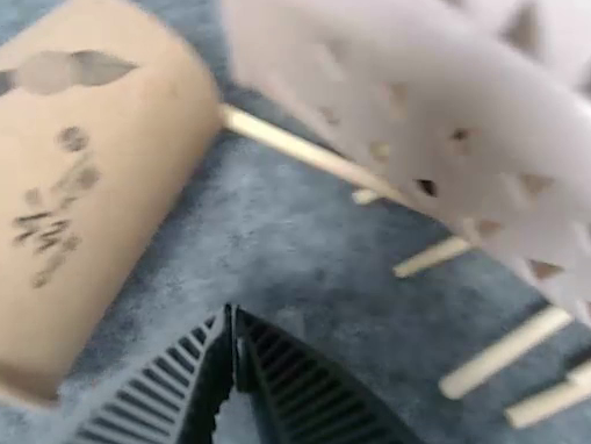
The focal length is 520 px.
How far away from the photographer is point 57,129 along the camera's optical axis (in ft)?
0.362

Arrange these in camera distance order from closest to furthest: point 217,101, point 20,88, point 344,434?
point 344,434, point 20,88, point 217,101

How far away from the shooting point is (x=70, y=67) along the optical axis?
0.116 meters

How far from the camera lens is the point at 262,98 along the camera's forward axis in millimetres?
175

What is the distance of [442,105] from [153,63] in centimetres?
6.7

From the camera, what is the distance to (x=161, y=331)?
0.152m

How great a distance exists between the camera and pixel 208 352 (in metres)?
0.105

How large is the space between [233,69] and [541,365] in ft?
0.406

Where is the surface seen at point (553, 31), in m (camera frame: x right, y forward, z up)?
(0.043, 0.090, 0.032)

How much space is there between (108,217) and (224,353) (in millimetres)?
40

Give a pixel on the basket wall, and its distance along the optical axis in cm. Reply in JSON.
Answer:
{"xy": [463, 91], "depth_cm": 9.9}

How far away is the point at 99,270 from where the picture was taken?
117 mm

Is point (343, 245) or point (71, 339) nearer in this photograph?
point (71, 339)

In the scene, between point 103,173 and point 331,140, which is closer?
point 103,173

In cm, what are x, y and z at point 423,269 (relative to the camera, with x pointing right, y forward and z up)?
(3.8, 15.6, -1.4)

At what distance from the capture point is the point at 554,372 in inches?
5.80

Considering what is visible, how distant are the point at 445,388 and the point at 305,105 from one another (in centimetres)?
8.7

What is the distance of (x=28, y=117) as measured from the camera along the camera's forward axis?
0.109 meters
